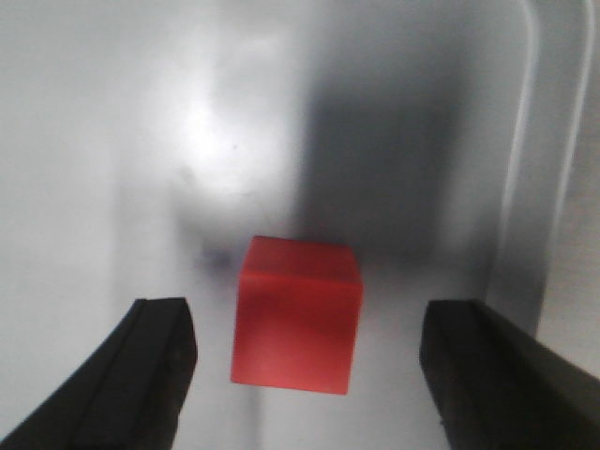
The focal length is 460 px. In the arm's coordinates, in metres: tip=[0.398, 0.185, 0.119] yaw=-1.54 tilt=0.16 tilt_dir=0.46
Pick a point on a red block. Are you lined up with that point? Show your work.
Red block: pixel (301, 288)
Going straight down, the gripper lands at: (303, 301)
Error right in the image ≈ -0.001 m
Error up in the image ≈ 0.004 m
Image right, in the arm's axes = (cos(yaw), sin(yaw)) = (cos(-1.54), sin(-1.54)) = (0.031, -1.000)
Image up, in the arm's axes = (-sin(yaw), cos(yaw)) = (1.000, 0.031)
Move = error right * image right + error up * image up = -0.001 * (0.031, -1.000) + 0.004 * (1.000, 0.031) = (0.004, 0.001) m
New position = tip + move = (0.398, 0.185) + (0.004, 0.001) = (0.402, 0.186) m
Distance to move = sqrt(0.004^2 + 0.001^2) = 0.004 m
Lined up (within 0.02 m)? 0.004 < 0.02, so yes
